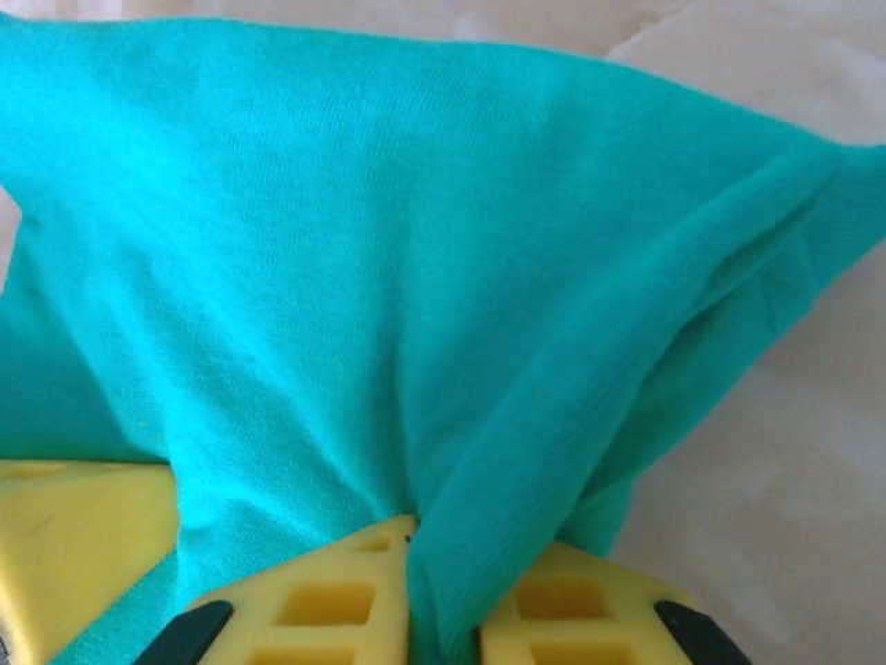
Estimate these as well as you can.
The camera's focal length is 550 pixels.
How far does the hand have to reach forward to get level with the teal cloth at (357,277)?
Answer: 0.025 m
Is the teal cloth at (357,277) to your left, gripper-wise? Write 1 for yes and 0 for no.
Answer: 1
